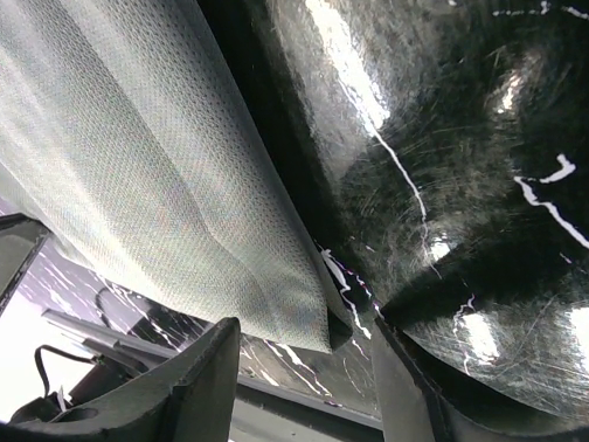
Give me the fingertip distance to the grey cloth at (x=88, y=97). 9.1 centimeters
